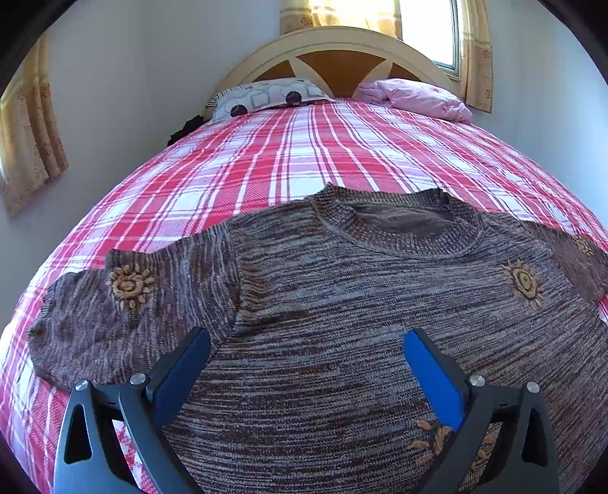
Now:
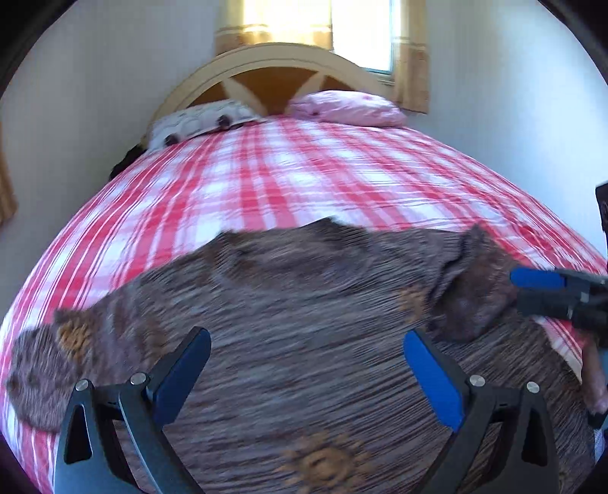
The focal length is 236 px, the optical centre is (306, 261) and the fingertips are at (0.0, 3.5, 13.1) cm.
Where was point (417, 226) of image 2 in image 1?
[506, 213]
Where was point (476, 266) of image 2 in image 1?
[564, 254]
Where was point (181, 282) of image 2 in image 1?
[285, 230]
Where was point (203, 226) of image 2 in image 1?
[299, 182]
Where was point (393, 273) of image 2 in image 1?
[499, 248]
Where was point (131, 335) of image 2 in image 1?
[218, 282]
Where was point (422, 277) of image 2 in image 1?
[523, 256]
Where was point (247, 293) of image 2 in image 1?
[366, 248]
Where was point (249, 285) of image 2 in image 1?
[366, 241]
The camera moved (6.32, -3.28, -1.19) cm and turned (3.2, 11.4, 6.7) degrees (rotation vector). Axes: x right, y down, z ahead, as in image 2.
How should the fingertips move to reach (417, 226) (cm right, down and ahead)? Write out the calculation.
Same point in image 1: (506, 213)
Lens distortion: too large to triangulate
Depth ≈ 30.6 cm
Right of the camera ≈ 15.9 cm
Down from the camera ≈ -4.9 cm
Offset = (right, down, depth) − fingertips = (15.9, -4.9, 30.6) − (0.0, 3.5, 13.1) = (15.9, -8.4, 17.5) cm
Is that point where the fingertips would close? no
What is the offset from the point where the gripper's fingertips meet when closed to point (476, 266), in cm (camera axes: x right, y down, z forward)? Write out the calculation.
Same point in image 1: (564, 254)
Lens distortion: too large to triangulate
Depth ≈ 21.0 cm
Right of the camera ≈ 18.9 cm
Down from the camera ≈ 0.5 cm
Offset = (right, down, depth) − fingertips = (18.9, 0.5, 21.0) − (0.0, 3.5, 13.1) = (18.9, -3.0, 7.9) cm
Is that point where the fingertips would close? no
